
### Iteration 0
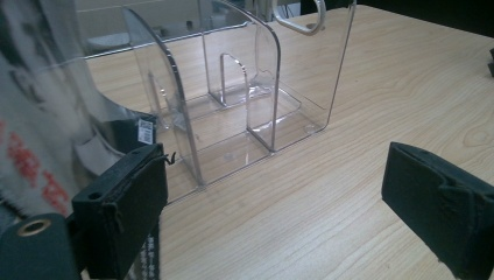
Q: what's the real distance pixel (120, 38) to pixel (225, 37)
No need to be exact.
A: around 65in
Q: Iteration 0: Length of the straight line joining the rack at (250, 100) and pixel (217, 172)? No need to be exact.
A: around 3in

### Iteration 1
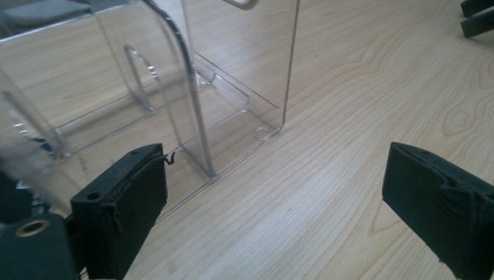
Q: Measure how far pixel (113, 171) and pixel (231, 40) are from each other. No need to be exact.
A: around 7in
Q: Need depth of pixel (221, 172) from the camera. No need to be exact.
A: around 8in
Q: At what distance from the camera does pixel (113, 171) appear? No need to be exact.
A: around 3in
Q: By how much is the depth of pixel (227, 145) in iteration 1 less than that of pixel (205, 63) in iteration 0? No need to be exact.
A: 4in
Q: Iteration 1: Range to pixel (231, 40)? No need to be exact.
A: around 9in
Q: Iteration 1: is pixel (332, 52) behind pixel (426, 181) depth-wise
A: yes
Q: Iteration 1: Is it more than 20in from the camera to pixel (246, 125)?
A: no
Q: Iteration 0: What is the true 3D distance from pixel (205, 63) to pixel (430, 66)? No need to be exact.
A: around 15in
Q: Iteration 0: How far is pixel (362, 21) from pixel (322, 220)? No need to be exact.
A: around 23in
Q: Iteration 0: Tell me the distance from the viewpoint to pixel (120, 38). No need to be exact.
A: around 63in
